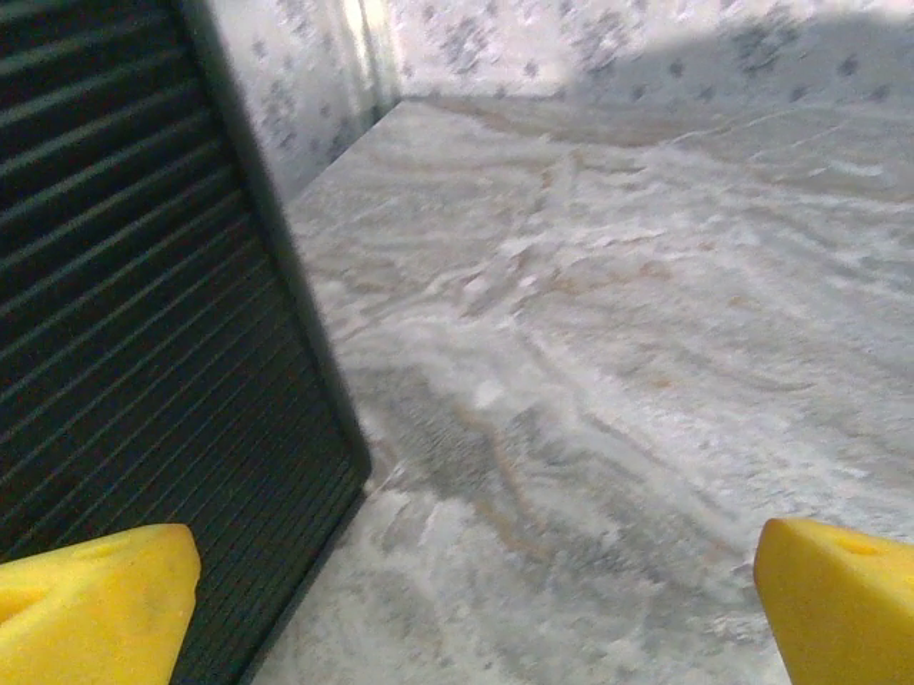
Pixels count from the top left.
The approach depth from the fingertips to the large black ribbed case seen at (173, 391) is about 2.2 cm.
